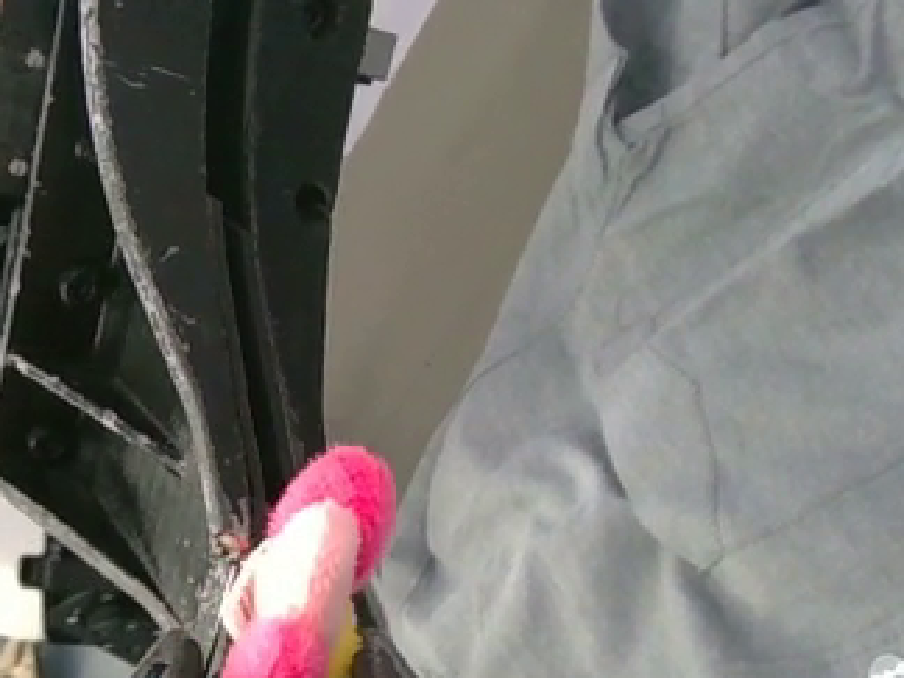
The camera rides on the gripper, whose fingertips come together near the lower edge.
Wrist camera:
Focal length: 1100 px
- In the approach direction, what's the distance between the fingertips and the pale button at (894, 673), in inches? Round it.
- 3in.
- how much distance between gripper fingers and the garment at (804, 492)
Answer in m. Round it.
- 0.23m.
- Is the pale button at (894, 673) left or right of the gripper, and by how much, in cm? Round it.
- Right: 16cm.
